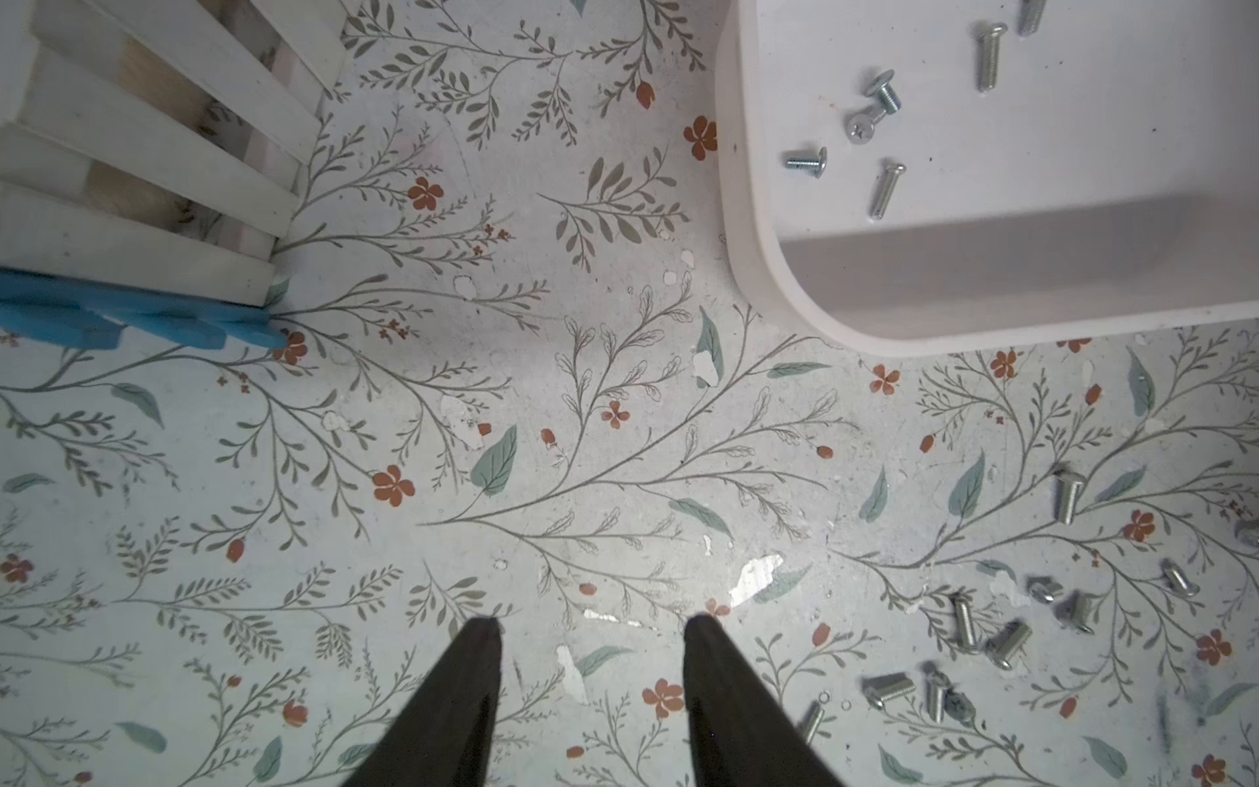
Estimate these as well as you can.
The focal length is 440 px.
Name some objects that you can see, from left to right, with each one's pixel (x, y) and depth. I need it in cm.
1. blue plastic part: [191, 332]; 15.0 cm
2. blue plastic part: [263, 335]; 18.6 cm
3. silver metal screw: [859, 128]; 19.3 cm
4. silver metal screw: [879, 692]; 21.6 cm
5. silver metal screw: [880, 88]; 19.1 cm
6. silver metal screw: [892, 170]; 19.3 cm
7. silver metal screw: [939, 684]; 21.2 cm
8. silver metal screw: [957, 705]; 21.4 cm
9. silver metal screw: [967, 641]; 21.2 cm
10. silver metal screw: [989, 40]; 19.0 cm
11. silver metal screw: [1000, 652]; 21.3 cm
12. silver metal screw: [1046, 590]; 21.2 cm
13. silver metal screw: [1071, 484]; 20.7 cm
14. silver metal screw: [1083, 605]; 21.7 cm

